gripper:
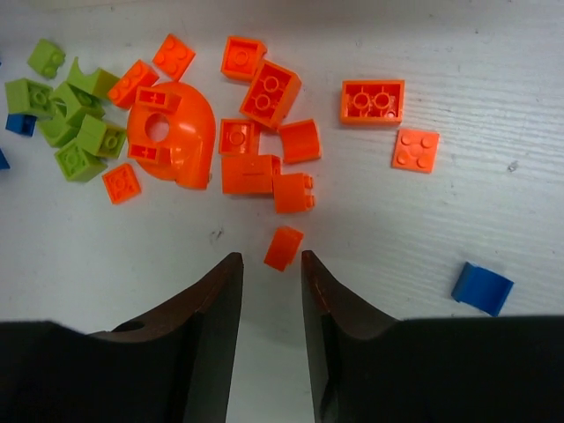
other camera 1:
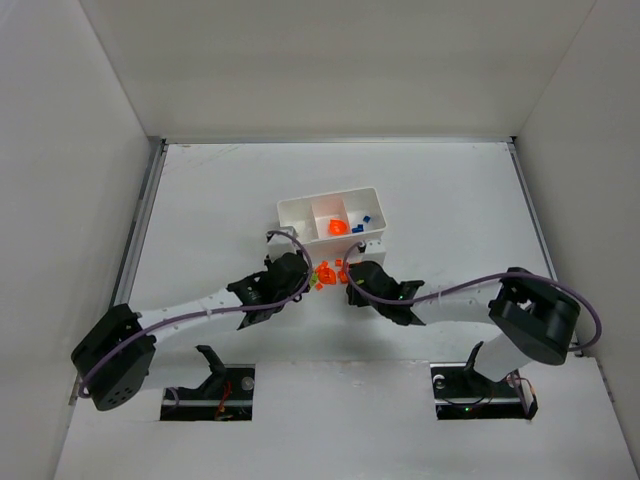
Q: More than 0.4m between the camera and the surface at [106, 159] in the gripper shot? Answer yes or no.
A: no
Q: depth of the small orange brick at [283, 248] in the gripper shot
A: roughly 0.145m
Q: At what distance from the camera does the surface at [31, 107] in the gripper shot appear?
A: roughly 0.171m
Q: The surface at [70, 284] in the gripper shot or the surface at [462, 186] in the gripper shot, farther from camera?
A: the surface at [70, 284] in the gripper shot
